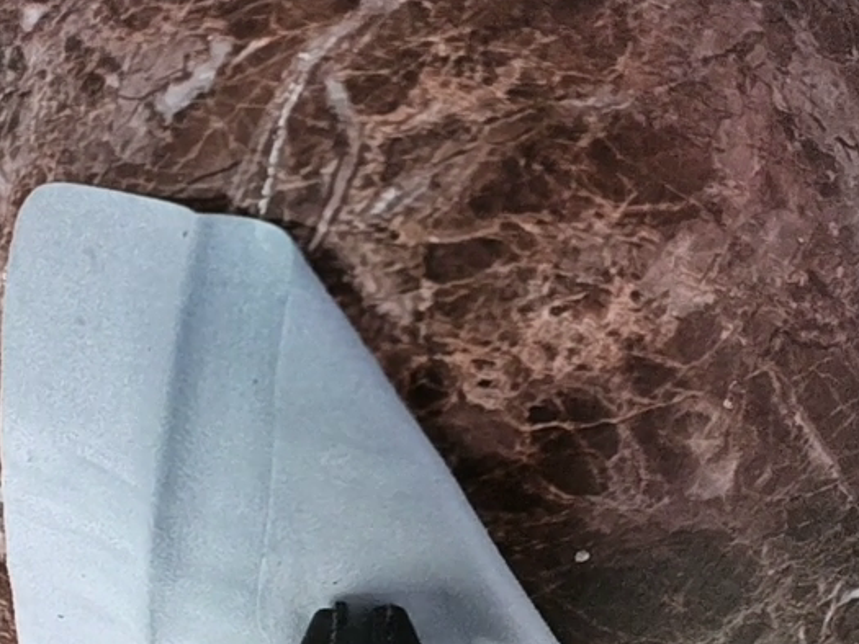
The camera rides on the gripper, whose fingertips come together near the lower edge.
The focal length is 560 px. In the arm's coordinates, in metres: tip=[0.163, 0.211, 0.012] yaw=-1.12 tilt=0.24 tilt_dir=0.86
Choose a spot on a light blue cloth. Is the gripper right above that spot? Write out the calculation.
Light blue cloth: pixel (221, 474)
Spot straight below the gripper: (360, 627)
Gap right in the picture ≈ -0.023 m
Gap up in the picture ≈ 0.030 m
Picture right, in the arm's axes = (cos(yaw), sin(yaw)) = (cos(-1.12), sin(-1.12)) = (0.436, -0.900)
Picture up, in the arm's axes = (-sin(yaw), cos(yaw)) = (0.900, 0.436)
Move = gap right × picture right + gap up × picture up = -0.023 × (0.436, -0.900) + 0.030 × (0.900, 0.436) = (0.017, 0.034) m
Goal = tip + move = (0.163, 0.211) + (0.017, 0.034) = (0.180, 0.245) m
Length of the move = √(0.017² + 0.034²) = 0.038 m
Lined up (within 0.02 m)? 0.038 ≥ 0.02, so no
